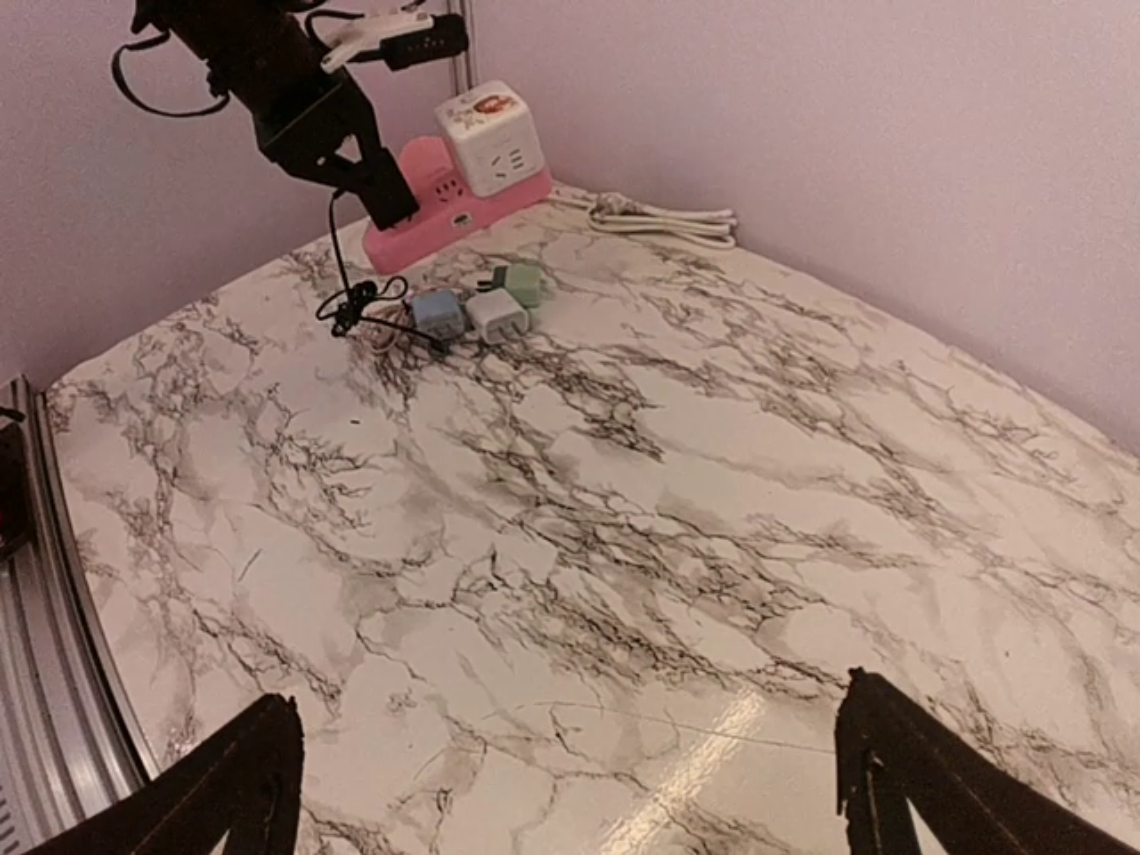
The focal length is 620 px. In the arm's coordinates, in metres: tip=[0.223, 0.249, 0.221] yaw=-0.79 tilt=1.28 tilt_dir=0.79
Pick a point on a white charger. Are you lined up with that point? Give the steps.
White charger: at (488, 129)
Spot straight below the gripper: below the picture
Error right in the picture ≈ -0.041 m
Error up in the picture ≈ 0.374 m
Picture right, in the arm's axes = (cos(yaw), sin(yaw)) = (cos(-0.79), sin(-0.79)) = (0.704, -0.710)
Picture up, in the arm's axes = (-sin(yaw), cos(yaw)) = (0.710, 0.704)
Move = error right * picture right + error up * picture up = -0.041 * (0.704, -0.710) + 0.374 * (0.710, 0.704) = (0.237, 0.292) m
New position = tip + move = (0.223, 0.249) + (0.237, 0.292) = (0.460, 0.541) m
Length of the move = sqrt(0.237^2 + 0.292^2) = 0.376 m
Lined up (within 0.02 m)? 0.376 >= 0.02, so no
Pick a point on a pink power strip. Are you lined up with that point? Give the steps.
Pink power strip: at (453, 212)
Spot straight below the gripper: below the picture
Error right in the picture ≈ -0.073 m
Error up in the picture ≈ 0.382 m
Picture right, in the arm's axes = (cos(yaw), sin(yaw)) = (cos(-0.79), sin(-0.79)) = (0.704, -0.710)
Picture up, in the arm's axes = (-sin(yaw), cos(yaw)) = (0.710, 0.704)
Move = error right * picture right + error up * picture up = -0.073 * (0.704, -0.710) + 0.382 * (0.710, 0.704) = (0.220, 0.321) m
New position = tip + move = (0.223, 0.249) + (0.220, 0.321) = (0.443, 0.570) m
Length of the move = sqrt(0.220^2 + 0.321^2) = 0.389 m
Lined up (within 0.02 m)? 0.389 >= 0.02, so no
